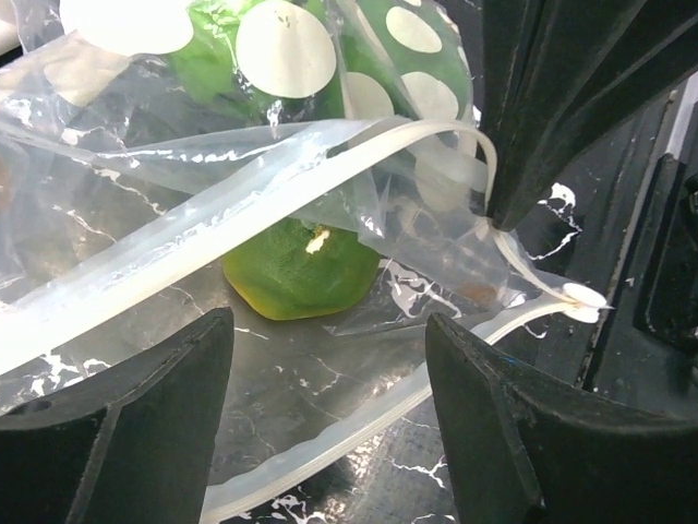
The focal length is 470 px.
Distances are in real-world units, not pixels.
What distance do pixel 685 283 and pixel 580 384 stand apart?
0.10 m

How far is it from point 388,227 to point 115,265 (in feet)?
0.25

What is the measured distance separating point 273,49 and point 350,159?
0.06 meters

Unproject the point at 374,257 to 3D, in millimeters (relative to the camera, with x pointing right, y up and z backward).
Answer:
(11, 2, -212)

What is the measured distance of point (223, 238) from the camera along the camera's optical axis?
9.0 centimetres

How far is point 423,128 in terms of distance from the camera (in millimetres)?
99

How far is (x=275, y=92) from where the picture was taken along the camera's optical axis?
0.422 feet

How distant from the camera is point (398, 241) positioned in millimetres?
146

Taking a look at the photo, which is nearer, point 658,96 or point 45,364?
point 658,96

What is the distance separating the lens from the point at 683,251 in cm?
29.3

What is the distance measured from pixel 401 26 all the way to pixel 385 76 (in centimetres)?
4.6

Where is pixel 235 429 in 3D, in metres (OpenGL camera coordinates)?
(-0.052, -0.077, -0.213)

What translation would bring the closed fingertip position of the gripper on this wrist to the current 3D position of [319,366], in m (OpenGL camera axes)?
(-0.008, -0.032, -0.081)

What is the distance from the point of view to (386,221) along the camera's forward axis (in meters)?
0.14

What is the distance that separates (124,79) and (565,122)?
0.11 metres

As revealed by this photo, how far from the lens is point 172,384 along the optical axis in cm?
9.4

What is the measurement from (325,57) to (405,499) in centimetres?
19.2

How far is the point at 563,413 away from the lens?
0.07 meters

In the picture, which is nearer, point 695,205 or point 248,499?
point 248,499

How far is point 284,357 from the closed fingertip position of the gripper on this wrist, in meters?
0.09

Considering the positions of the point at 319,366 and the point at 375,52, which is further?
the point at 319,366

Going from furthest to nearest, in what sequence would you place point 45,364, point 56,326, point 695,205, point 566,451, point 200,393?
point 695,205
point 45,364
point 200,393
point 56,326
point 566,451

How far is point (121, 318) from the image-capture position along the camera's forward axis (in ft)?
0.72

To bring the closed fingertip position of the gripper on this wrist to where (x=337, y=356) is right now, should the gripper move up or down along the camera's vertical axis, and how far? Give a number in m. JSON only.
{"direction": "down", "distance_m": 0.028}

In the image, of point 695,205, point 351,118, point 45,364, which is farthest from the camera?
point 695,205

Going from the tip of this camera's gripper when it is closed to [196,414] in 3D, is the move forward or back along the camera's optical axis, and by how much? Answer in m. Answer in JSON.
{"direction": "back", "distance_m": 0.039}

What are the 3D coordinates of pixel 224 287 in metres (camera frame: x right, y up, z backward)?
(-0.062, -0.013, -0.233)
